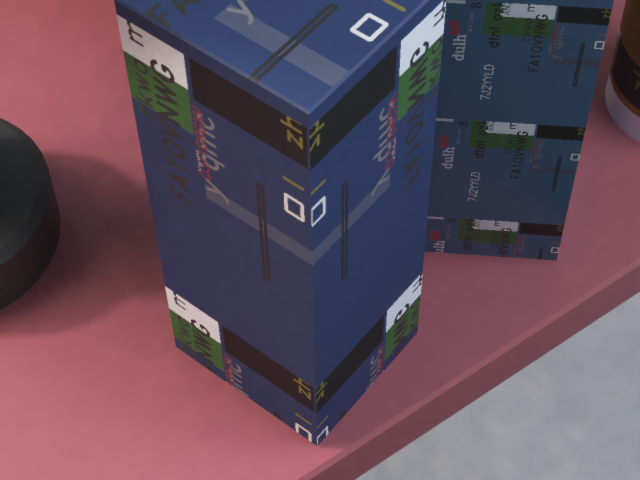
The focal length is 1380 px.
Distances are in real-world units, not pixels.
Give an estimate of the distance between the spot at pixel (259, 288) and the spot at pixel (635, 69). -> 22.4 cm.
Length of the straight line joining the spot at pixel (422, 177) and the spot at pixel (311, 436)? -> 12.1 cm.
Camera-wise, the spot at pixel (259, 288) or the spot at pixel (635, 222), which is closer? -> The spot at pixel (259, 288).
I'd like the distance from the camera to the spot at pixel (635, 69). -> 60.9 cm.
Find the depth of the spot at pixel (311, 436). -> 54.1 cm.
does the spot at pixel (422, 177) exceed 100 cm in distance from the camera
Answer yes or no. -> No.
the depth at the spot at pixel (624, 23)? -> 60.8 cm.
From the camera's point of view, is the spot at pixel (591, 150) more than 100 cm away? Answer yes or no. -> No.
